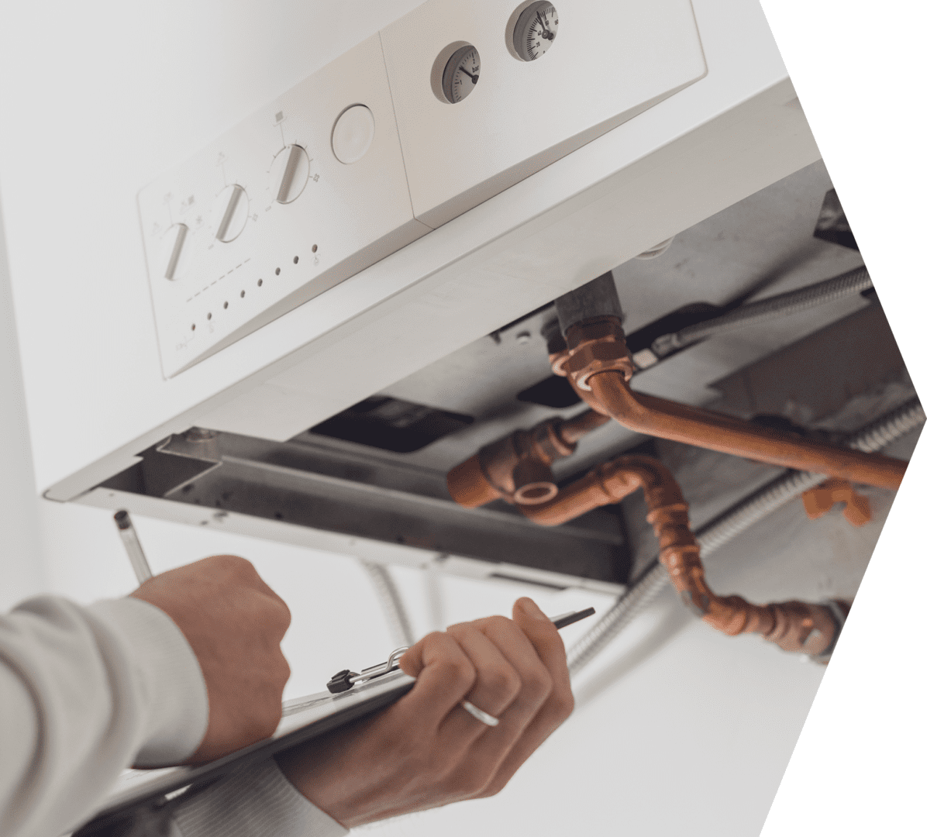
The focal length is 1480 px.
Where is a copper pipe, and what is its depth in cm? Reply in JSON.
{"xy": [698, 425], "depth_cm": 84.4}
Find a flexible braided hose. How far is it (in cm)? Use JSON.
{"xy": [767, 310], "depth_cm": 87.4}
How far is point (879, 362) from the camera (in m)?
1.001
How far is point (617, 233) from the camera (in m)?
0.712
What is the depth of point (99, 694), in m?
0.564
